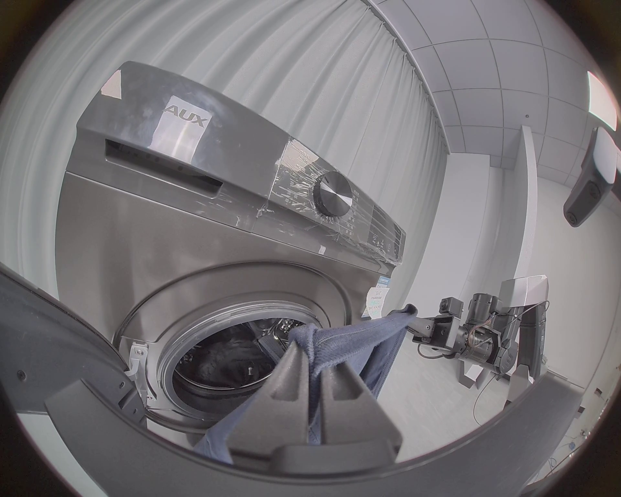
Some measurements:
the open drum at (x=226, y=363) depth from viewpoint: 37.3 cm
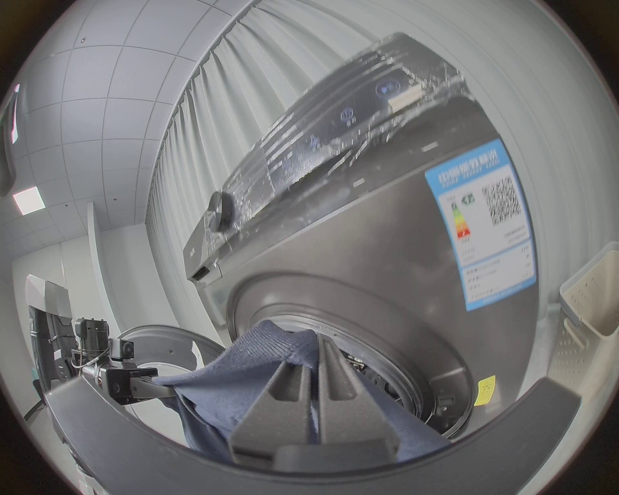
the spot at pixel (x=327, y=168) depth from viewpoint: 12.6 cm
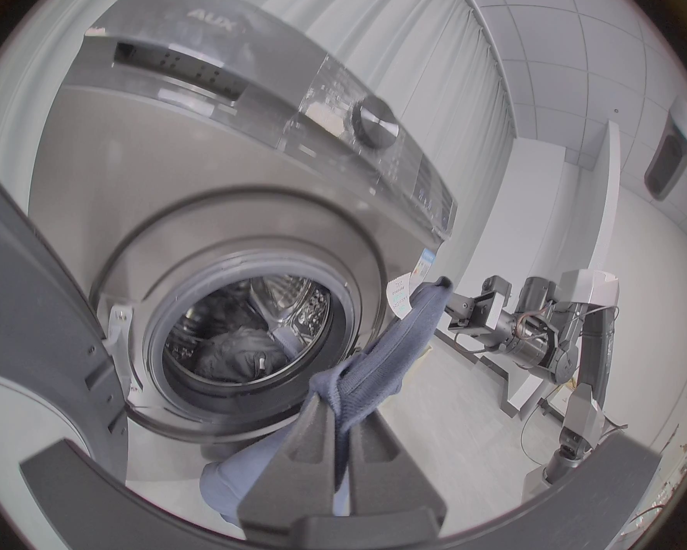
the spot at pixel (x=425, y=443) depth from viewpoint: 71.9 cm
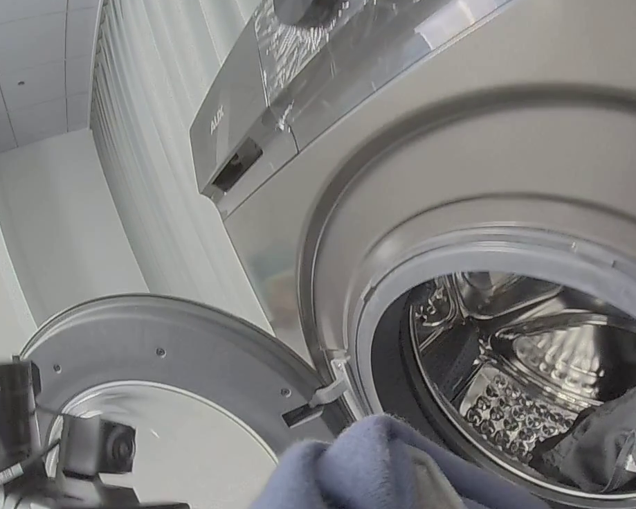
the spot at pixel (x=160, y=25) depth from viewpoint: 157.0 cm
